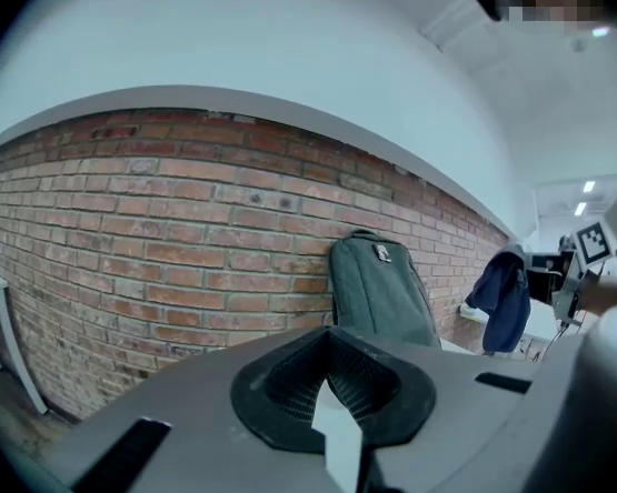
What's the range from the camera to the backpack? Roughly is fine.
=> 13 inches
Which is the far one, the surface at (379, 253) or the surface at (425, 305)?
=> The surface at (379, 253)
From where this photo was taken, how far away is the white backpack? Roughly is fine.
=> White backpack not found
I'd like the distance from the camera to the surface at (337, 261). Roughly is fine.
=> 16 inches
